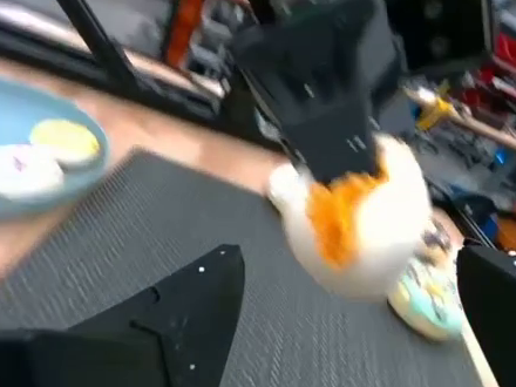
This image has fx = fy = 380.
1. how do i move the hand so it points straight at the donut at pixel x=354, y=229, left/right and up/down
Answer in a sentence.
The lateral and vertical move bringing the gripper in line with the donut at pixel x=354, y=229 is 0.1 cm right and 0.9 cm up.
